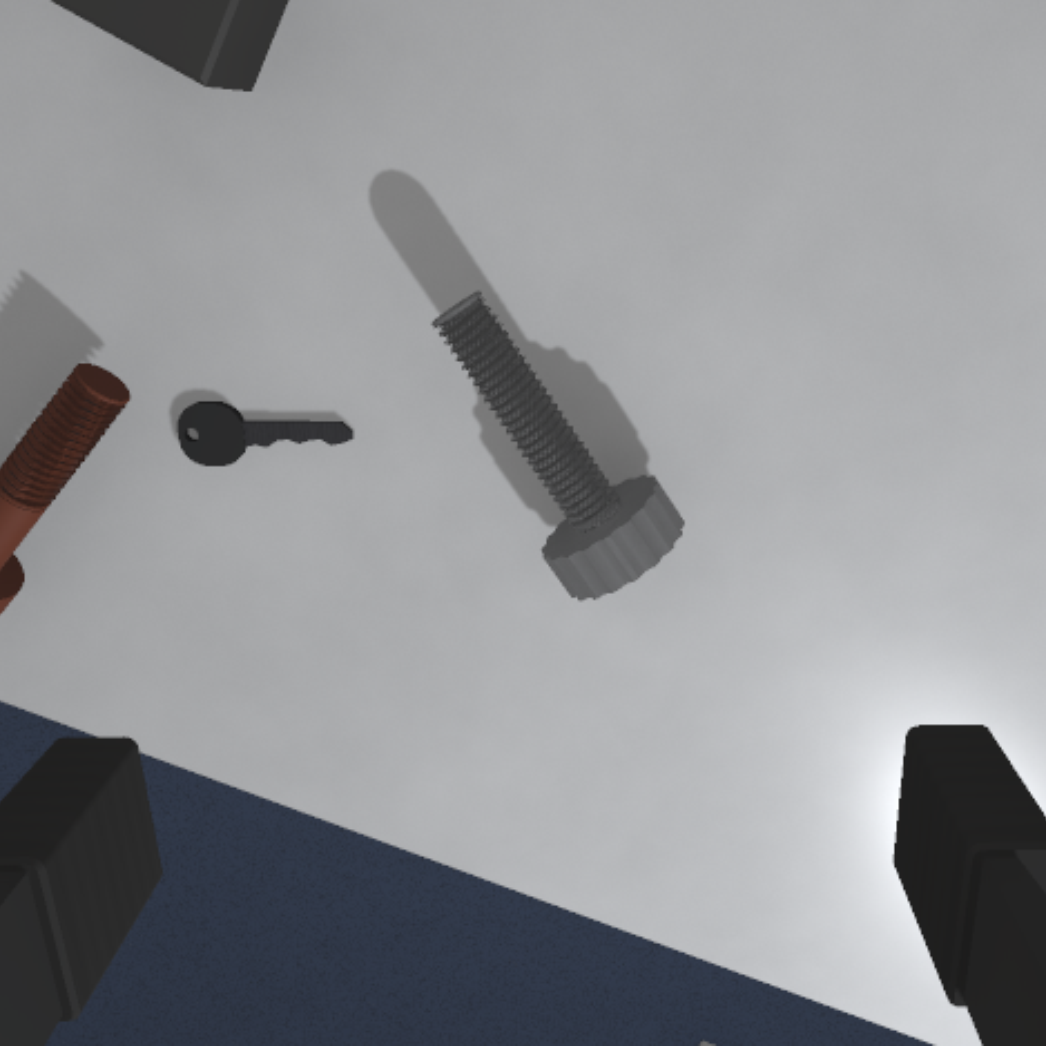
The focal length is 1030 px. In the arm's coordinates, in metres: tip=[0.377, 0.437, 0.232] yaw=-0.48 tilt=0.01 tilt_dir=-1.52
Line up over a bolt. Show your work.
Bolt: pixel (598, 516)
Going straight down, the gripper lands at: (567, 407)
Gap right in the picture ≈ 0.009 m
Gap up in the picture ≈ -0.024 m
Picture right, in the arm's axes = (cos(yaw), sin(yaw)) = (cos(-0.48), sin(-0.48)) = (0.887, -0.462)
Picture up, in the arm's axes = (-sin(yaw), cos(yaw)) = (0.462, 0.887)
Move = gap right * picture right + gap up * picture up = 0.009 * (0.887, -0.462) + (-0.024) * (0.462, 0.887) = (-0.003, -0.025) m
Goal = tip + move = (0.377, 0.437) + (-0.003, -0.025) = (0.374, 0.412) m
Length of the move = sqrt((-0.003)^2 + (-0.025)^2) = 0.025 m
Already lined up (within 0.02 m)? 0.025 >= 0.02, so no
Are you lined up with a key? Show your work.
Key: pixel (239, 433)
Going straight down, the gripper lands at: (567, 407)
Gap right in the picture ≈ -0.093 m
Gap up in the picture ≈ -0.006 m
Picture right, in the arm's axes = (cos(yaw), sin(yaw)) = (cos(-0.48), sin(-0.48)) = (0.887, -0.462)
Picture up, in the arm's axes = (-sin(yaw), cos(yaw)) = (0.462, 0.887)
Move = gap right * picture right + gap up * picture up = -0.093 * (0.887, -0.462) + (-0.006) * (0.462, 0.887) = (-0.085, 0.038) m
Goal = tip + move = (0.377, 0.437) + (-0.085, 0.038) = (0.292, 0.475) m
Length of the move = sqrt((-0.085)^2 + 0.038^2) = 0.093 m
Lined up (within 0.02 m)? 0.093 >= 0.02, so no
